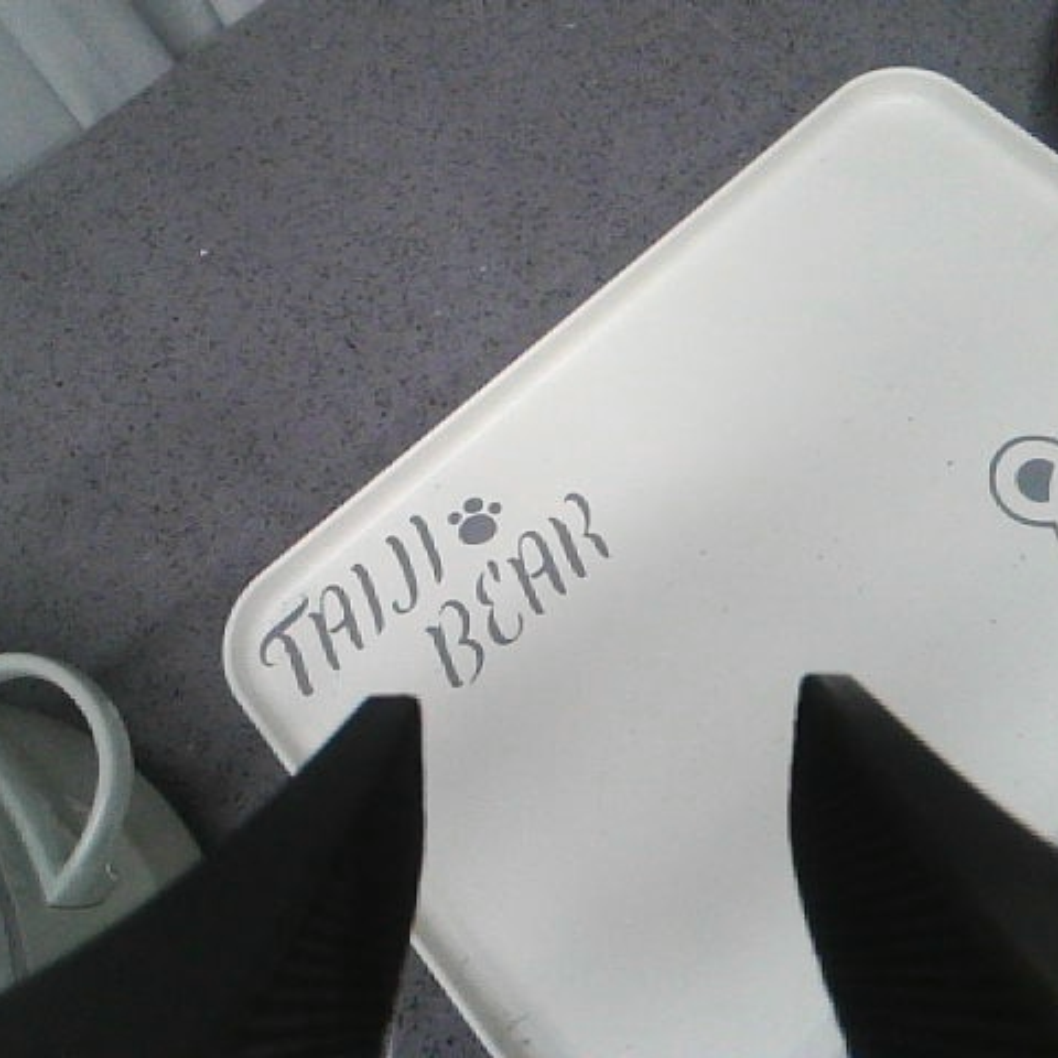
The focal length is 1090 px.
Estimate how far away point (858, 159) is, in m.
0.454
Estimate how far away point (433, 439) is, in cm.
43.1
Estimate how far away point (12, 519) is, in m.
0.460
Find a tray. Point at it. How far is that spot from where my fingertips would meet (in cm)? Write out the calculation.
Where the fingertips would meet: pixel (602, 754), depth: about 12.0 cm
Tray: pixel (918, 424), depth: about 41.2 cm
Ahead = object depth - fingertip depth = 41.2 - 12.0 = 29.2 cm
Right of the fingertips: about 12.0 cm
Down from the fingertips: about -5.2 cm
Straight-line distance = sqrt(ahead^2 + right^2 + down^2) = sqrt(29.2^2 + 12.0^2 + (-5.2)^2) = 32.0 cm
